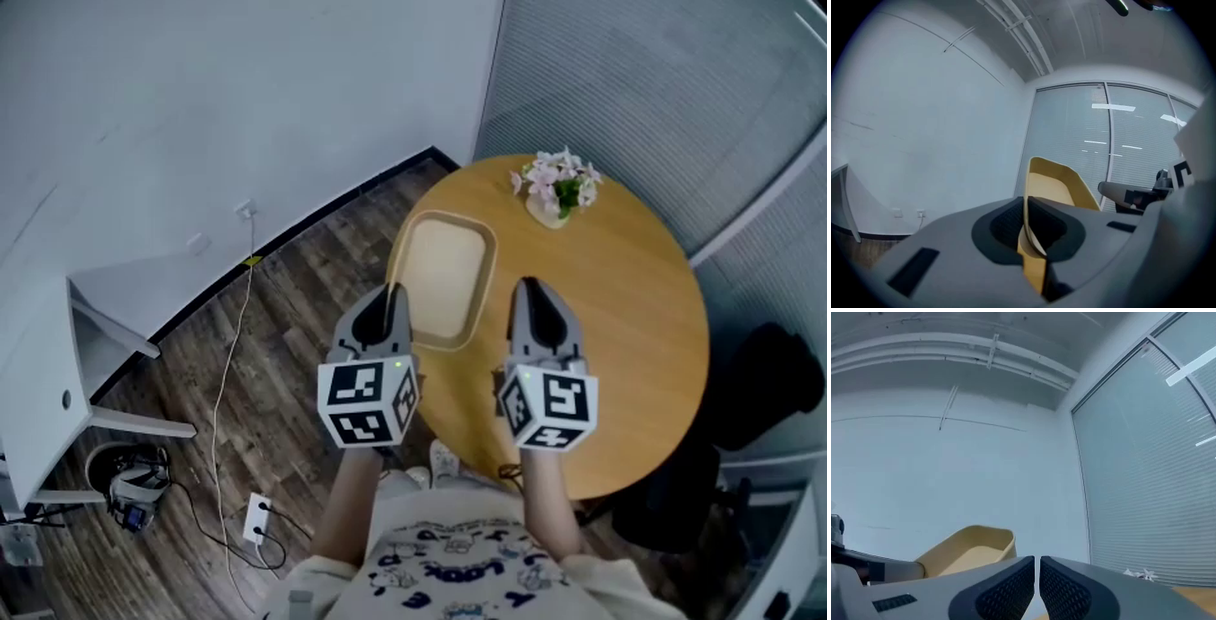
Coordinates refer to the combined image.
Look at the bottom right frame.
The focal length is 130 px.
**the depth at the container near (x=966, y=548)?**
0.19 metres

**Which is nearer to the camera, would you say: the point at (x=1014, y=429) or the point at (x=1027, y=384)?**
the point at (x=1014, y=429)

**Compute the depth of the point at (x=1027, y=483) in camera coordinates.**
1.21 metres

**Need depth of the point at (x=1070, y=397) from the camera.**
1.47 metres

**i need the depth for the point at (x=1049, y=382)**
1.46 metres

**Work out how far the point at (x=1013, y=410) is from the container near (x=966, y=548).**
1.54 metres

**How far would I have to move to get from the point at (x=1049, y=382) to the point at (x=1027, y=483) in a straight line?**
1.19 metres

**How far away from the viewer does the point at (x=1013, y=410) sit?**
1.53 metres

